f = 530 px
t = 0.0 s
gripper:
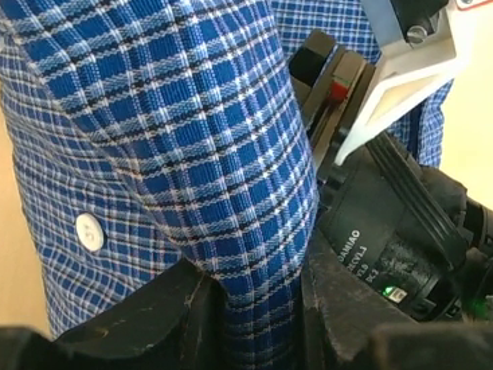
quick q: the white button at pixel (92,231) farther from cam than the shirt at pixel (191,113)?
yes
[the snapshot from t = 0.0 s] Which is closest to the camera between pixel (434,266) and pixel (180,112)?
pixel (180,112)
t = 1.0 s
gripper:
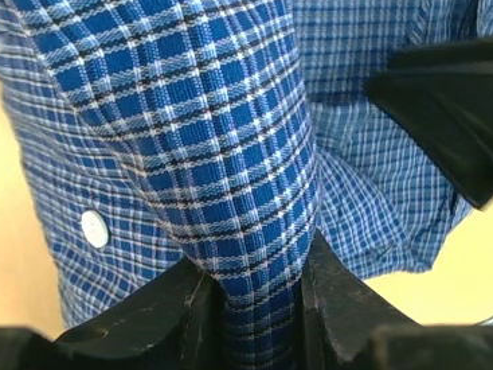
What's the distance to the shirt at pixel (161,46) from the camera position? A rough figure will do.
about 0.09 m
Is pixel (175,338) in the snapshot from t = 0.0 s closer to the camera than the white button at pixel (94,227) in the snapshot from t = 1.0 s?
yes
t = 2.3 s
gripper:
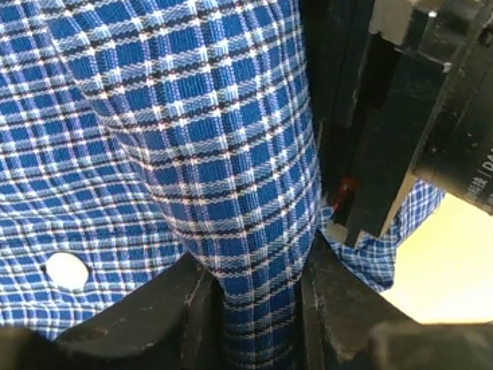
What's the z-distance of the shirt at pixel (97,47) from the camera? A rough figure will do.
about 0.08 m
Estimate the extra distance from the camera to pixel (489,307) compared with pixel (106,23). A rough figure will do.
about 0.27 m
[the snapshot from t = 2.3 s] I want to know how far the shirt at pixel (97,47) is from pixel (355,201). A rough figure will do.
about 0.07 m
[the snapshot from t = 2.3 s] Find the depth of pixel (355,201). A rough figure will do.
about 0.13 m
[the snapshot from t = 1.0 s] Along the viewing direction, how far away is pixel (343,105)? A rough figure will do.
about 0.25 m
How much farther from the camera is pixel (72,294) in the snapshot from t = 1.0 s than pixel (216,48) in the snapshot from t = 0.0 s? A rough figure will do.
0.12 m
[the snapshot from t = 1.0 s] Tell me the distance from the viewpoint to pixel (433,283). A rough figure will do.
about 0.40 m
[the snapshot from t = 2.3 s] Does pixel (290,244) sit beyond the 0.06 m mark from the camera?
yes
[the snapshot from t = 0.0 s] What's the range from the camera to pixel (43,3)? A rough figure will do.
about 0.09 m
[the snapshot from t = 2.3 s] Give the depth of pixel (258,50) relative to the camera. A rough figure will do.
about 0.09 m
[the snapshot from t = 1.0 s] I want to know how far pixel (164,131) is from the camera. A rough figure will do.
about 0.09 m
